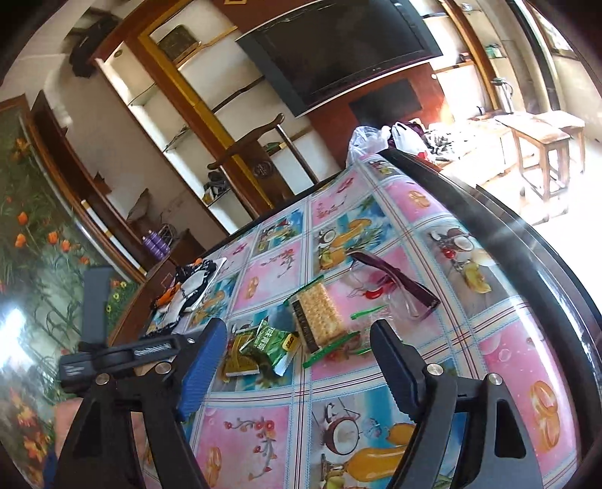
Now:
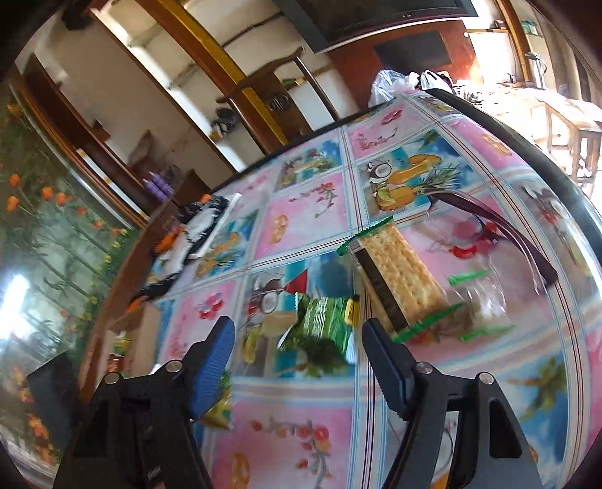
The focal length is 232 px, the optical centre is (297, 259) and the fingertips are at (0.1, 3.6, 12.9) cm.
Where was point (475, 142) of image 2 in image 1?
[400, 201]
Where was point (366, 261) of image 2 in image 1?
[298, 309]
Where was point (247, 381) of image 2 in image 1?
[223, 395]
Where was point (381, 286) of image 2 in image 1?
[305, 324]
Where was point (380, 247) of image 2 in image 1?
[308, 298]
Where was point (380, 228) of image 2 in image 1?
[312, 284]
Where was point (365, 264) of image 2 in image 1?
[298, 310]
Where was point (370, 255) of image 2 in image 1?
[301, 304]
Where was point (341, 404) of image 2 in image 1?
[282, 404]
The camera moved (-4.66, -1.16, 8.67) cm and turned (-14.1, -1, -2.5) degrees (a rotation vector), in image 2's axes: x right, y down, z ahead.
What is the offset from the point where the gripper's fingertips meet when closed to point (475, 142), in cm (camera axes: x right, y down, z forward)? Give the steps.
Match in image 1: (400, 201)
Lens distortion: too large to triangulate
Estimated depth ~ 17.7 cm
Right of the camera ~ 20.2 cm
Down from the camera ~ -13.2 cm
From the fingertips = (right, down, depth) - fingertips = (20.2, -13.2, 17.7) - (0.1, 3.6, 12.9) = (20.1, -16.8, 4.8) cm
Between the fingers? no
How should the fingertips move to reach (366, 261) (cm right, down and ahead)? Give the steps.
Match in image 1: (298, 309)
Lens distortion: small
Without the rotation = (298, 309) rotated by (14.1, 1, 2.5) degrees = (301, 251)
Parallax in x = 301 - 366 = -65 px
Pixels from centre = 301 - 297 = 4 px
Depth = (focal length * move right - pixels from centre * move ahead) / parallax = (232 * (-4.66) - 4 * 8.67) / (-65) = (-1081.12 - 34.68) / (-65) = -1115.8 / (-65) = 17.2 cm
Right of the camera ~ 5.3 cm
Down from the camera ~ 0.2 cm
From the fingertips = (right, down, depth) - fingertips = (5.3, 0.2, 17.2) - (0.1, 3.6, 12.9) = (5.2, -3.4, 4.3) cm
Between the fingers? no
